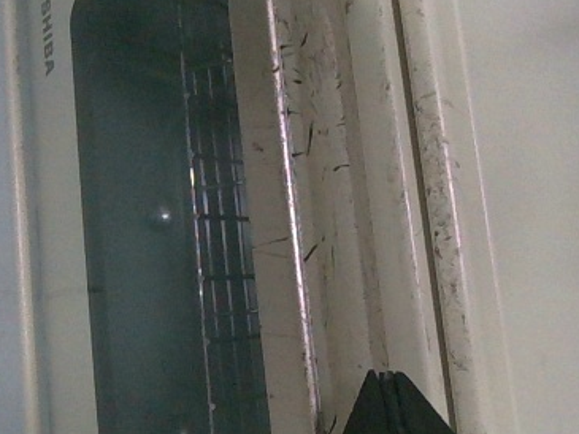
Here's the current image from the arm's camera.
Query: Let me check the distance from the surface at column 283, row 21 to the surface at column 27, row 127. I need it in cm.
Result: 15.7 cm
Query: 30 cm: is the surface at column 452, row 13 farther than that from the camera? Answer yes or no.
Result: no
Query: Work out how far the surface at column 297, row 417 is from the camera's viewpoint. I need it in cm.
Result: 10.4 cm
